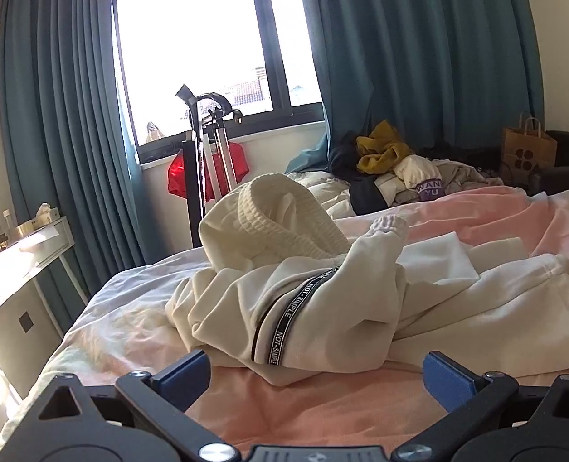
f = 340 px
Query: I want to know how far the surface at [438, 117] is from the camera. Give it in inches.
Result: 67.6 in.
Query: how far apart the surface at [269, 325] and the surface at [261, 117]
Give it in inches.
Result: 66.5 in.
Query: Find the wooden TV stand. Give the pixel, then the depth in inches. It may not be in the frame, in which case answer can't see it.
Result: can't see it
